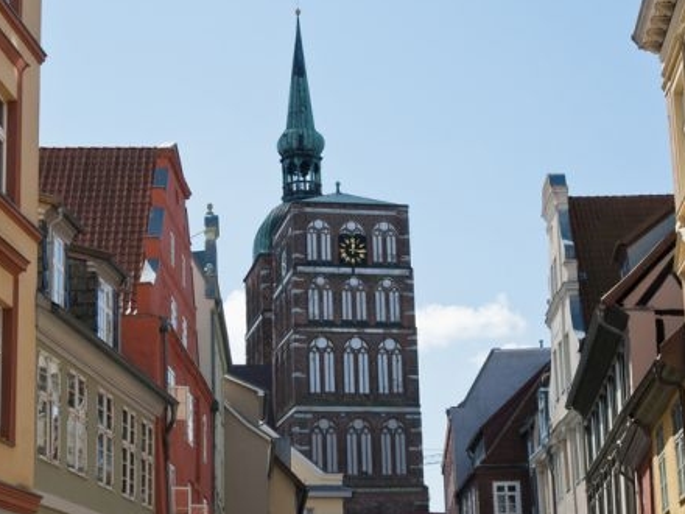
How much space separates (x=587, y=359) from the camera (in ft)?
114

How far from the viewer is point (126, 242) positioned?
116 ft

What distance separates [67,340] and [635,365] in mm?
9861

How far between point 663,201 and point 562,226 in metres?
3.97

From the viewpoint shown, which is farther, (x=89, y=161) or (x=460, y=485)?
(x=460, y=485)

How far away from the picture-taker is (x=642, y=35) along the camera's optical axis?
23.5 metres

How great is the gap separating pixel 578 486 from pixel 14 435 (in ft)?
83.4

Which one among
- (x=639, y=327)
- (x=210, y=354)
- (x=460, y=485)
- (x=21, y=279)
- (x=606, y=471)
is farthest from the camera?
(x=460, y=485)

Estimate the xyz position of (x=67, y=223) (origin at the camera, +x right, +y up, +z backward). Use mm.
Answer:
(-4428, 539, -26602)

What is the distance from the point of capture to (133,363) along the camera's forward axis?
97.8 feet

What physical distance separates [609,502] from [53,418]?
54.6 feet

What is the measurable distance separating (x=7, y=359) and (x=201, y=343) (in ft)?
77.7

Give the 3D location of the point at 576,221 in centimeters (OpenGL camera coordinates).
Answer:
(618, 92, -4369)

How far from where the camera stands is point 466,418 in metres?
75.2

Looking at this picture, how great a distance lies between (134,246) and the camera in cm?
3515

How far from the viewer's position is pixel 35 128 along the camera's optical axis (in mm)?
22328

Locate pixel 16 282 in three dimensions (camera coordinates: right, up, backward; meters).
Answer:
(-4.13, -0.33, -20.88)

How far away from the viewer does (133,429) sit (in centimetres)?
3050

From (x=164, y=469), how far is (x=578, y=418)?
13052 mm

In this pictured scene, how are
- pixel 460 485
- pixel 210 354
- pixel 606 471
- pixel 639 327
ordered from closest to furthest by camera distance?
pixel 639 327 → pixel 606 471 → pixel 210 354 → pixel 460 485

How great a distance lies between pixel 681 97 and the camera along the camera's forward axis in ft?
74.8

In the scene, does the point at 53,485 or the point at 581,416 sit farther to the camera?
the point at 581,416
